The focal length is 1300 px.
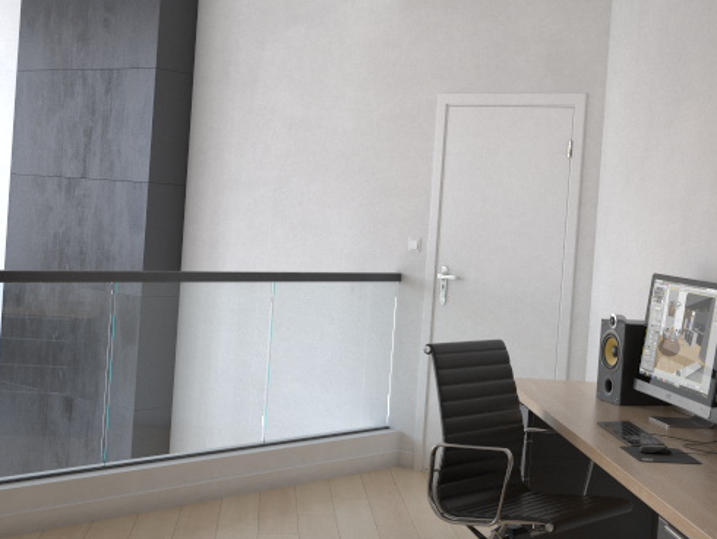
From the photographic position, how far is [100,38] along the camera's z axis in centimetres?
877

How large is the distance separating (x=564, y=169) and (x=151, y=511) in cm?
269

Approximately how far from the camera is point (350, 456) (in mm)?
7151

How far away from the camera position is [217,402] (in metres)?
6.50

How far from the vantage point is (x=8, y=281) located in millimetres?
5523

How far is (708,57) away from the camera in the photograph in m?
5.00

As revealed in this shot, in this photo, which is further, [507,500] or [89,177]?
[89,177]

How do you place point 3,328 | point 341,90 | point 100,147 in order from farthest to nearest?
point 100,147
point 341,90
point 3,328

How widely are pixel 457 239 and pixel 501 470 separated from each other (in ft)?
8.26

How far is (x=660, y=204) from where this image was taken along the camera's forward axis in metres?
5.52

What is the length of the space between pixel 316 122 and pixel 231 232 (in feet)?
3.22

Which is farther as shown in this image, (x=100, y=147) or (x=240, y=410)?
(x=100, y=147)

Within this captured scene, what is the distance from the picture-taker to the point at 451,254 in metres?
7.23

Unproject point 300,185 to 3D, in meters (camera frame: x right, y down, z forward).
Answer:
(-0.35, -0.52, 8.00)

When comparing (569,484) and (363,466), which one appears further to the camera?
(363,466)

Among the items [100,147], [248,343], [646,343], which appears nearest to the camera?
[646,343]

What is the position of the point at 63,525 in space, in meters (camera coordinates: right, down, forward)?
(-1.26, 1.10, 5.74)

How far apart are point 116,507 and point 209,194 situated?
3.01 metres

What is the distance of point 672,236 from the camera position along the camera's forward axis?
17.5 ft

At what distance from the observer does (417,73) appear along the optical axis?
7.40m

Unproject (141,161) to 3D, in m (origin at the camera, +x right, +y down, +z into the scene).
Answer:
(-1.40, -0.70, 8.48)

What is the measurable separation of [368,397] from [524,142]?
1.69 meters

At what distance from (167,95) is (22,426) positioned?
335cm
